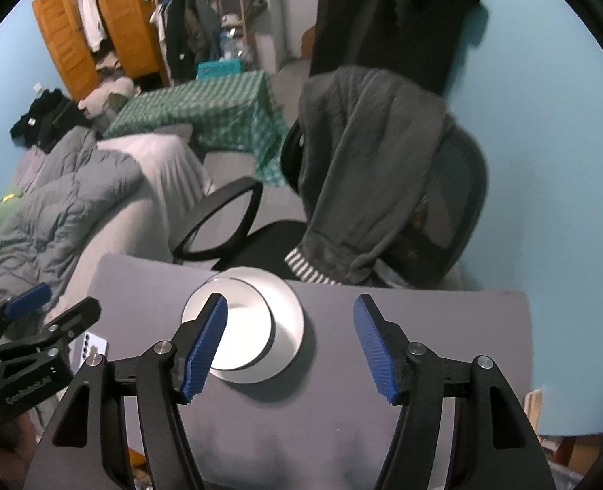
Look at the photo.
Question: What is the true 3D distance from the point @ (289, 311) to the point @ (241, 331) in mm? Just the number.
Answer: 95

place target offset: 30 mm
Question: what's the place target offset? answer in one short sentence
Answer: the place target offset is 30 mm.

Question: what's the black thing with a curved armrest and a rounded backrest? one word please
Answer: chair

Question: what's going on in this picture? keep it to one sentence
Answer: a robot gripper with blue-padded fingers is over a grey table with round white items on it, in a lived-in bedroom.

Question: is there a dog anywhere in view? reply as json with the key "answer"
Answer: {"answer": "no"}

